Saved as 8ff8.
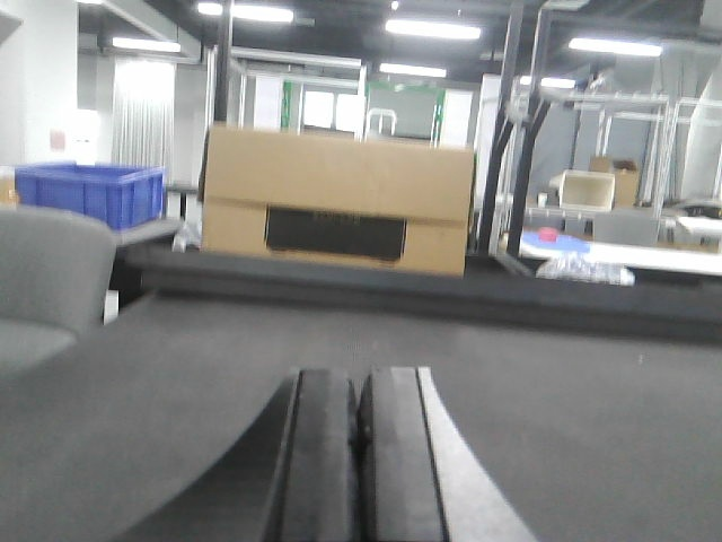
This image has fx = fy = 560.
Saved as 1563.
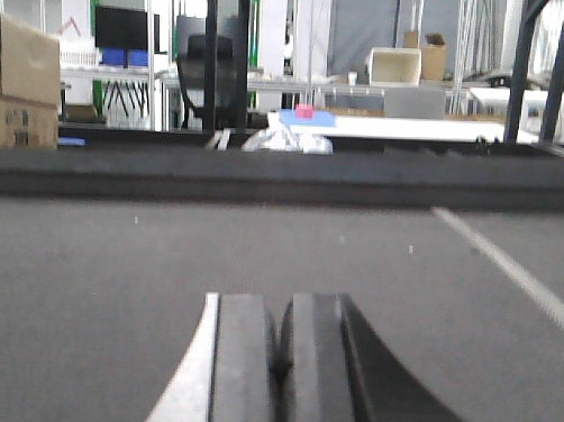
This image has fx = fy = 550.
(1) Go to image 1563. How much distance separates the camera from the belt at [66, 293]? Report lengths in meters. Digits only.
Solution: 0.606
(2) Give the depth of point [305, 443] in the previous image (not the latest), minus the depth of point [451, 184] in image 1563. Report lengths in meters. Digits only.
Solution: -0.953
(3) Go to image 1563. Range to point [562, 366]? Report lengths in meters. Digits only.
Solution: 0.487
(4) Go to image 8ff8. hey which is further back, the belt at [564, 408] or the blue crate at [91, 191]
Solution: blue crate
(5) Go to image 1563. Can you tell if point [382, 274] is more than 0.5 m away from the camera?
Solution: yes
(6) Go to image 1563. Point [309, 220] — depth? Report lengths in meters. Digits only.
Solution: 0.895
